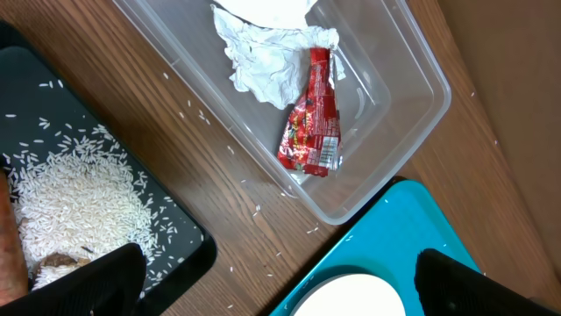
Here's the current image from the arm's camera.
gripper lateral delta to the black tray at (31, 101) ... left by 0.216 meters
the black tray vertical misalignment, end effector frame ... up by 0.010 meters
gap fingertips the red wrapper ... 0.227 meters
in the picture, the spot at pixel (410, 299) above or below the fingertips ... below
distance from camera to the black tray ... 0.244 meters
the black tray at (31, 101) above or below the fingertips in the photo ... above
